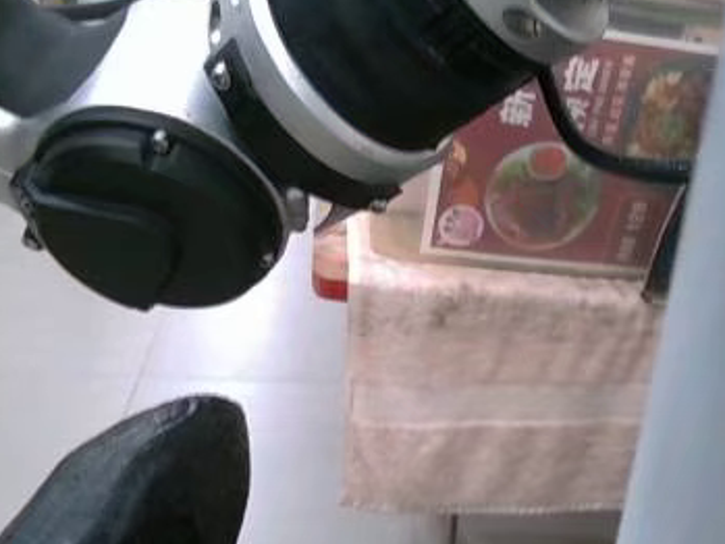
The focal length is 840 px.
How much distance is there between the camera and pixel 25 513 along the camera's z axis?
0.250 feet

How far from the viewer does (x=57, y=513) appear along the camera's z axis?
75 millimetres

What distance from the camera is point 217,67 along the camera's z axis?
0.633 ft

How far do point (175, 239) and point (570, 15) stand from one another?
10.7cm

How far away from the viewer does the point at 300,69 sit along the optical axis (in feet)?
0.596

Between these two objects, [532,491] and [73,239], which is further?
[532,491]

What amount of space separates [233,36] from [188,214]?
0.143 feet

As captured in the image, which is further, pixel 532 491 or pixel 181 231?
pixel 532 491

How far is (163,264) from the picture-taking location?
0.700 ft

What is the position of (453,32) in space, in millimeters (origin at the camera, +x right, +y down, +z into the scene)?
(18, -47, 166)

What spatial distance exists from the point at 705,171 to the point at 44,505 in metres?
0.067

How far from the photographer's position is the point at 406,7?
0.166 metres

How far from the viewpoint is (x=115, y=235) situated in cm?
21.1

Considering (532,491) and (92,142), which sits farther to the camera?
(532,491)

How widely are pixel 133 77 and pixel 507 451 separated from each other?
0.543 meters

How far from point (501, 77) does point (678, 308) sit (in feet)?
0.369

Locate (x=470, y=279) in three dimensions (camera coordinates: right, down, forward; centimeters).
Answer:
(8.2, 0.6, 62.7)

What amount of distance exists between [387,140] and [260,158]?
0.030 metres

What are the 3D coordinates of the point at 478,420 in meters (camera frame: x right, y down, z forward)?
(0.095, 0.120, 0.664)

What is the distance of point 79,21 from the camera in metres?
0.238

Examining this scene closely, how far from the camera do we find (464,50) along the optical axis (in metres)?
0.170
